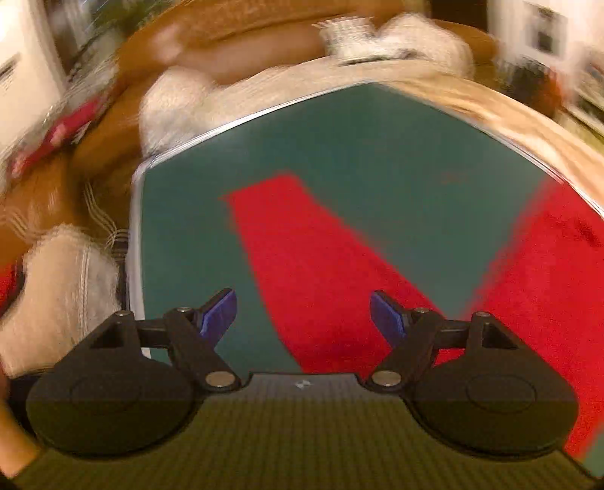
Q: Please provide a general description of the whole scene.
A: A dark gripper is positioned above a green surface on which red material is spread. Brown, sofa-like furniture with pale fabric on it appears in the blurred background. The setting appears to be indoors.
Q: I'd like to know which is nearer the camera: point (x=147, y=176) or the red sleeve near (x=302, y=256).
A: the red sleeve near (x=302, y=256)
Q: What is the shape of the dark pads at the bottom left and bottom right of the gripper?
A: Rounded, roughly circular
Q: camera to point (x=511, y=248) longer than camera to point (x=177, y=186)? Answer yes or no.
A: no
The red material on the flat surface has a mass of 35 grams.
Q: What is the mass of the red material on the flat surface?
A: 35 grams
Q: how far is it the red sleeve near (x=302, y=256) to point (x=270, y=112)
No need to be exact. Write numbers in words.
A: forty-one centimetres
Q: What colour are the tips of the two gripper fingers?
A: The tips of the gripper fingers are bluish purple.
